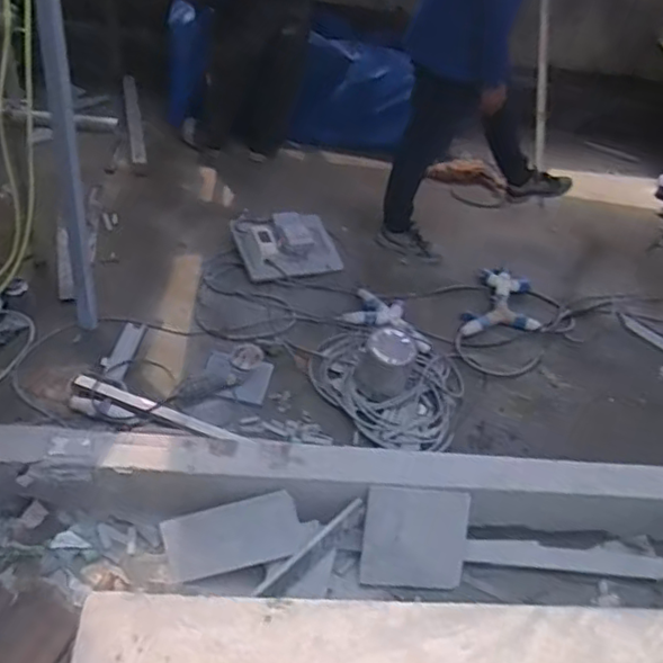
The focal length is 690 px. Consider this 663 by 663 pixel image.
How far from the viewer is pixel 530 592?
1854 millimetres

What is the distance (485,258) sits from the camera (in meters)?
2.847

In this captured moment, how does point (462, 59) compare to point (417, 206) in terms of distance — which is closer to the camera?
point (462, 59)

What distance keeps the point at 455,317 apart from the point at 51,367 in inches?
55.67

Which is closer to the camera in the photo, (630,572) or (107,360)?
(630,572)

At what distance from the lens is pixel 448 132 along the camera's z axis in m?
2.539

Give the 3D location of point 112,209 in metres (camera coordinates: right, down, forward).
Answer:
(-0.887, -0.491, 2.765)

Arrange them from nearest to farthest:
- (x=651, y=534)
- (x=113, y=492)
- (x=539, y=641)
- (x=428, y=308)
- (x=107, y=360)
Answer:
(x=539, y=641) → (x=113, y=492) → (x=651, y=534) → (x=107, y=360) → (x=428, y=308)

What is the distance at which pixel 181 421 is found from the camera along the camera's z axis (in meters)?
2.009

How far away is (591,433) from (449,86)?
132.4cm

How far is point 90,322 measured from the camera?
7.464 ft

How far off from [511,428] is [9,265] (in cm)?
176.1

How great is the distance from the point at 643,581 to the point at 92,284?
1924 millimetres

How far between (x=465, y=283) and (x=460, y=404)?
26.47 inches

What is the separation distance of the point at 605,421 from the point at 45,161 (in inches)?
82.86

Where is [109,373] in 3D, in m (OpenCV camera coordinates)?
(-0.697, 0.131, 2.148)

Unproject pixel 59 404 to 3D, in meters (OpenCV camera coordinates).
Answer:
(-0.832, 0.224, 2.084)

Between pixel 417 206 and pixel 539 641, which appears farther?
pixel 417 206

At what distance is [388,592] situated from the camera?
1781mm

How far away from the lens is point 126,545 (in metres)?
1.750

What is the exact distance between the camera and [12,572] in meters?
1.700

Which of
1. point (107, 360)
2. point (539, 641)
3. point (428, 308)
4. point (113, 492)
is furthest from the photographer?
point (428, 308)

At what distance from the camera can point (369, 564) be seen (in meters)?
1.775
